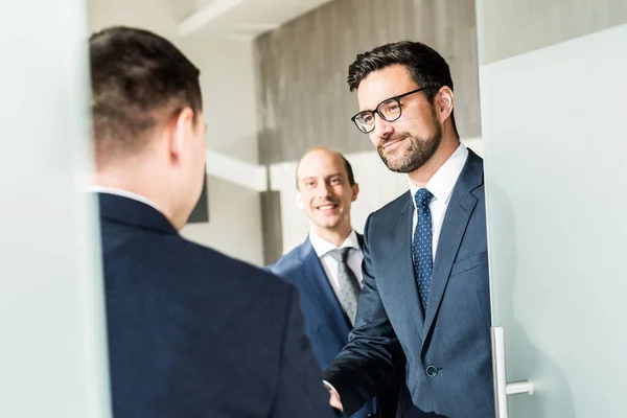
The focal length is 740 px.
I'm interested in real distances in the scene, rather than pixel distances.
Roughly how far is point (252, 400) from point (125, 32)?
0.66 metres

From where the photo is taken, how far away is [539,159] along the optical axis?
1.89 meters

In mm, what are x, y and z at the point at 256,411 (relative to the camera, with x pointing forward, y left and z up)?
(1261, 96, -342)

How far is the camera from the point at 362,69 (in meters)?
1.65

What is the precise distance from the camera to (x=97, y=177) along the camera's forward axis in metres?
1.23

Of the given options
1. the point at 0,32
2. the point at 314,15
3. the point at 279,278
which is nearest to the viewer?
the point at 0,32

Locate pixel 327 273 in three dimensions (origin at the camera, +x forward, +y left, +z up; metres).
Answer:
(1.59, -0.03, -0.14)

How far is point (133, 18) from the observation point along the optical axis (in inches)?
50.3

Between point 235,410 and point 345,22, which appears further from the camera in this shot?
point 345,22

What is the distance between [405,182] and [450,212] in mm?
161

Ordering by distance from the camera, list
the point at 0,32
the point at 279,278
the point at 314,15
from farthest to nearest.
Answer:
the point at 314,15 > the point at 279,278 > the point at 0,32

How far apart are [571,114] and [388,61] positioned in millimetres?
524

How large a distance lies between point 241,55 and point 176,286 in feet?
1.63

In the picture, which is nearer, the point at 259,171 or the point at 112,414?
the point at 112,414

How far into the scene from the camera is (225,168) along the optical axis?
54.8 inches

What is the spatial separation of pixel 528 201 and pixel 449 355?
1.47 feet

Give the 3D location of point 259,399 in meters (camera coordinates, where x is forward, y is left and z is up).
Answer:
(1.27, 0.09, -0.32)

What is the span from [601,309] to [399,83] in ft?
2.56

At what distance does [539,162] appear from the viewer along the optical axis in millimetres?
1888

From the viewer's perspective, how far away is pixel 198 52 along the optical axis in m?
1.37

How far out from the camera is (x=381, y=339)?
170cm

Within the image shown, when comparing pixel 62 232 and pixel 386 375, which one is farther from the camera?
pixel 386 375

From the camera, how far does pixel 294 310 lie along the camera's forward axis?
1350 mm
